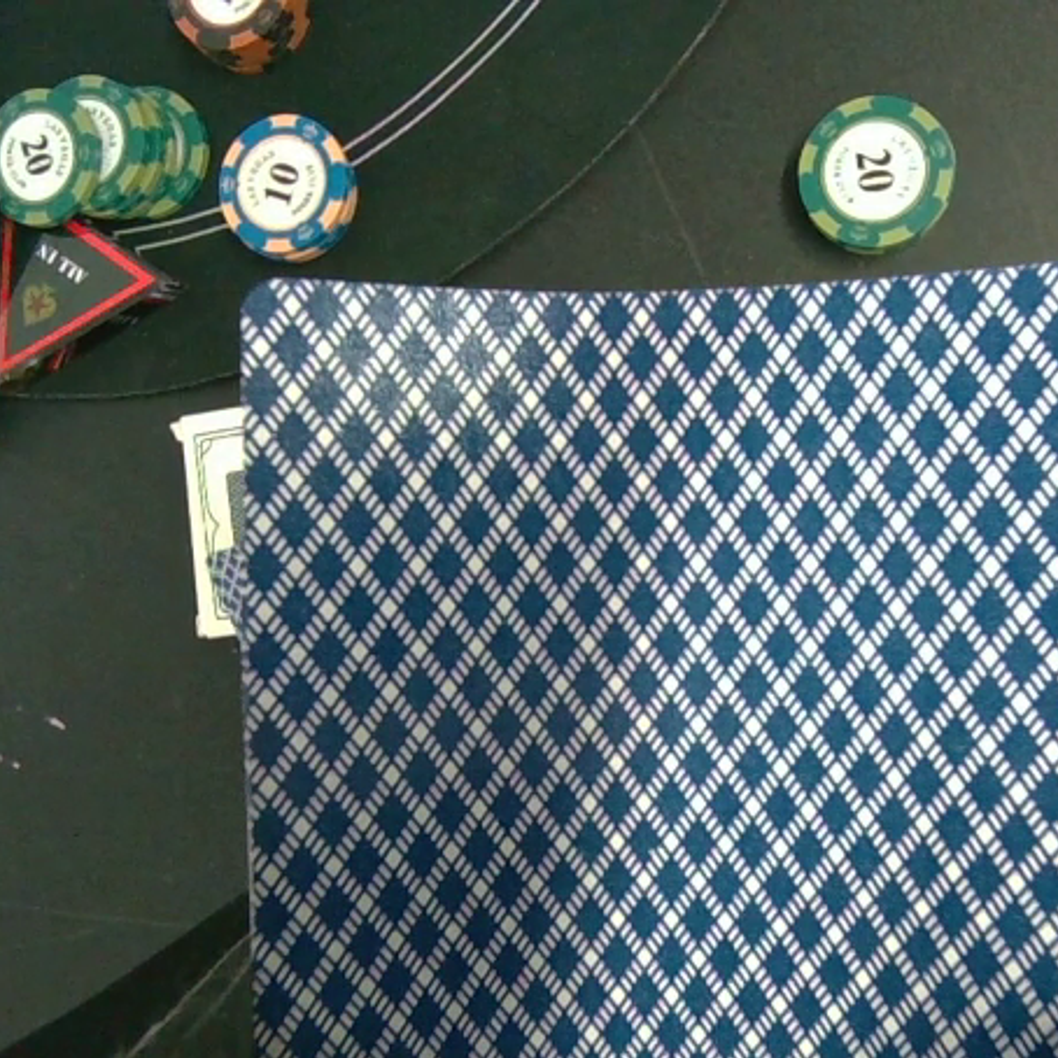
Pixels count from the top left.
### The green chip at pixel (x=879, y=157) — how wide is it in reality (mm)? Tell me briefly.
Close to 40 mm.

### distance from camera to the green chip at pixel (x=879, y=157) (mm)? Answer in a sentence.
It's 239 mm away.

